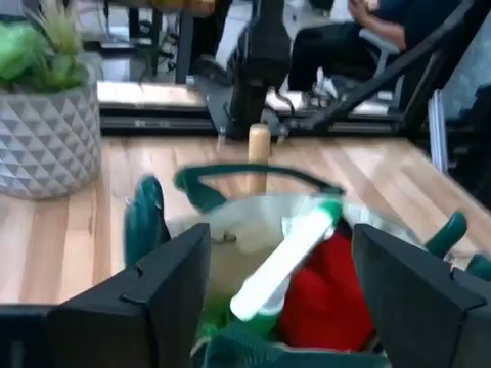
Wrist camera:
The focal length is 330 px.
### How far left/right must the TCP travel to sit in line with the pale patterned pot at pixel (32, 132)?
227 mm left

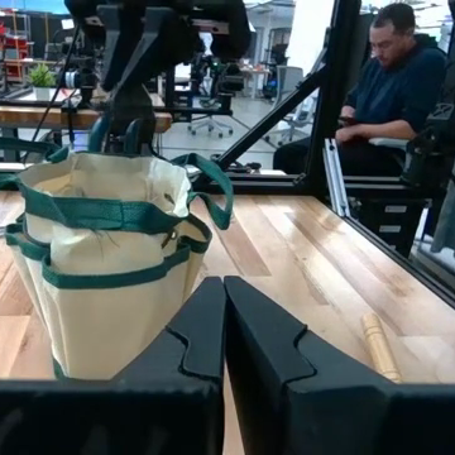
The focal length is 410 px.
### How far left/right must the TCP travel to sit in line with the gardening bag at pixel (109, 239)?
56 mm left

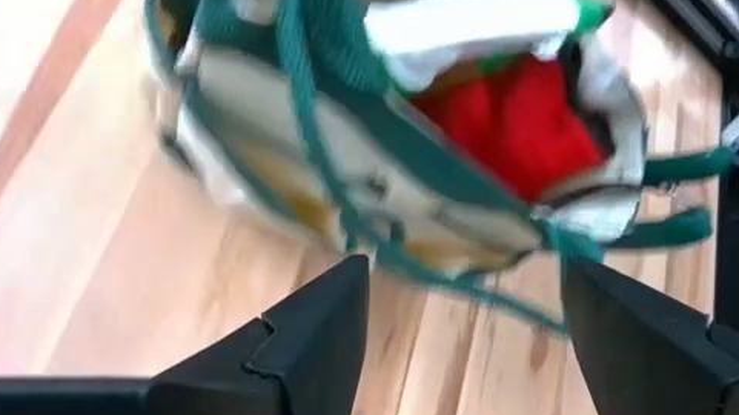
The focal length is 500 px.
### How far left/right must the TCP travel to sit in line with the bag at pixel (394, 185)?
21 mm left

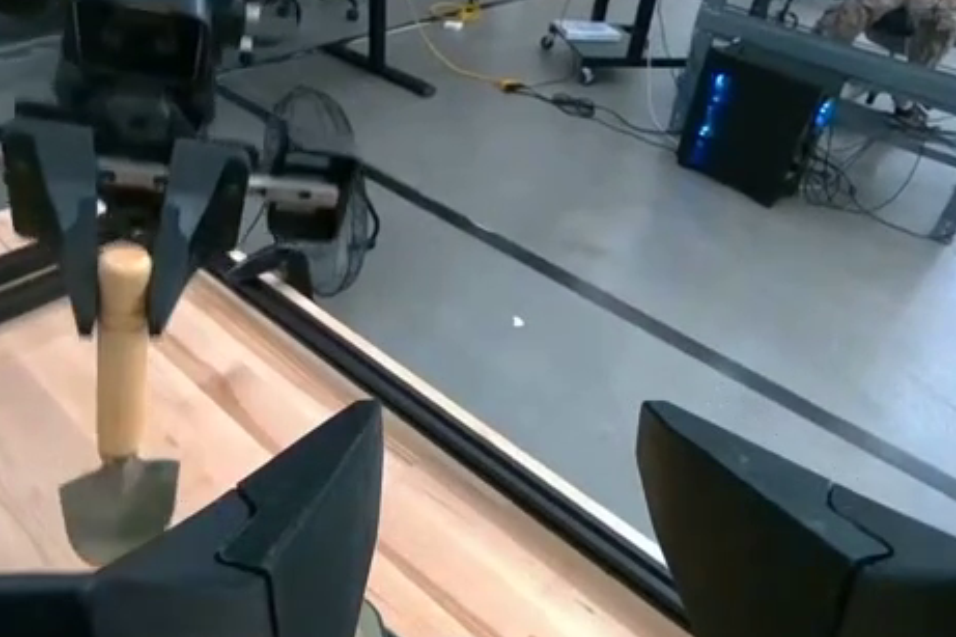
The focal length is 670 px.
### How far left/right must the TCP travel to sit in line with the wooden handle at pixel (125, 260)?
126 mm left

